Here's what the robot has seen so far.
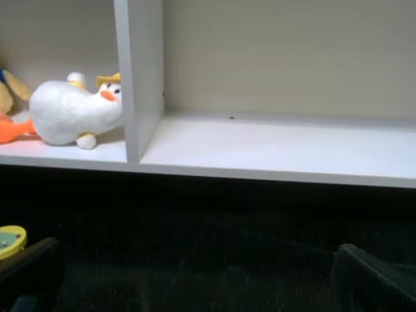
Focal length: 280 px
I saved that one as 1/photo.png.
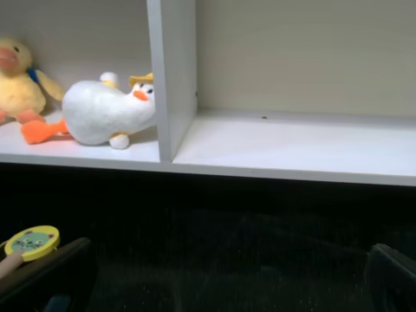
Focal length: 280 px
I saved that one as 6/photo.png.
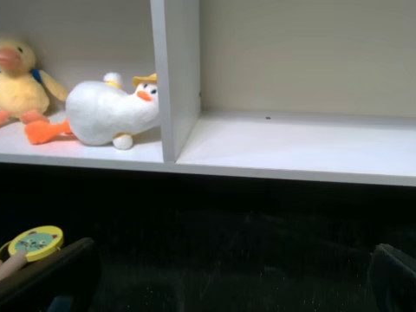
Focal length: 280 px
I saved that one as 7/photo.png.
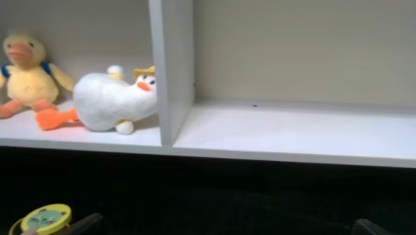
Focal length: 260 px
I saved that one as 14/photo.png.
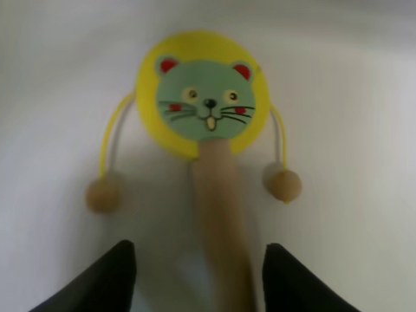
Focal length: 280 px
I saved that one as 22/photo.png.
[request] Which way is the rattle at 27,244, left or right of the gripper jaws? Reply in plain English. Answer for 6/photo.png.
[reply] Left.
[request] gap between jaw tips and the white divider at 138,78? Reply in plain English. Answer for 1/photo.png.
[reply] 0.231 m.
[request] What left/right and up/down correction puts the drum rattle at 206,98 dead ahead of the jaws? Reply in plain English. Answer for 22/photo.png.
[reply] Just 0.002 m right and 0.042 m up.
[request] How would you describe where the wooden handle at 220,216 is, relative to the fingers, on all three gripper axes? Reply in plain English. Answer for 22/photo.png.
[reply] 0.007 m right, 0.007 m up and 0.008 m forward from the fingertips.
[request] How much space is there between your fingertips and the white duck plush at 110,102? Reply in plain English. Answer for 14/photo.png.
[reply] The white duck plush at 110,102 is 0.267 m away.
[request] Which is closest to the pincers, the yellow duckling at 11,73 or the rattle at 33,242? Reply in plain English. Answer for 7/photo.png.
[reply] The nearer one: the rattle.
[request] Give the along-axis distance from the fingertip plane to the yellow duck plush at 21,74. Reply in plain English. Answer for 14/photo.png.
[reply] Close to 0.295 m.
